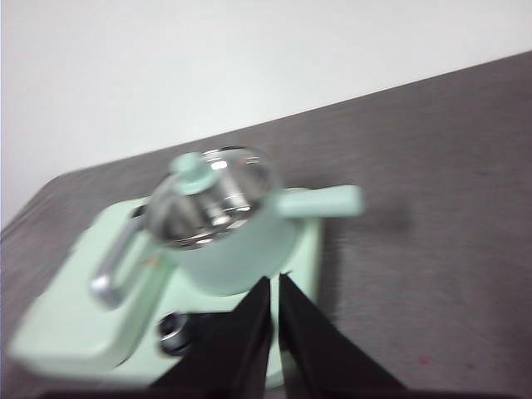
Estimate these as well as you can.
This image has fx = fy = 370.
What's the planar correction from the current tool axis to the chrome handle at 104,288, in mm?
178 mm to the left, then 160 mm down
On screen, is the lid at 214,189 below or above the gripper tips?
above
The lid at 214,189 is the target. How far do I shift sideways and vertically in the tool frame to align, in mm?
62 mm to the left, then 64 mm down
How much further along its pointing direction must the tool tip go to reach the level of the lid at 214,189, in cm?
27.4 cm
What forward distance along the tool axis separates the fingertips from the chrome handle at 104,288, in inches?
9.1 in
